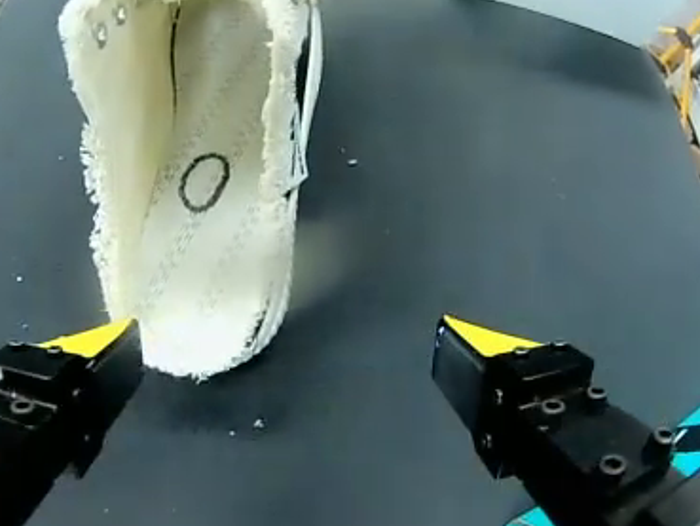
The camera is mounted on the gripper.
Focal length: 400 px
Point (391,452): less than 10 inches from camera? Yes
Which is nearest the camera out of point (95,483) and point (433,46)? point (95,483)
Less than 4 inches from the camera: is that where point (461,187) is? No
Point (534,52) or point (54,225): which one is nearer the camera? point (54,225)
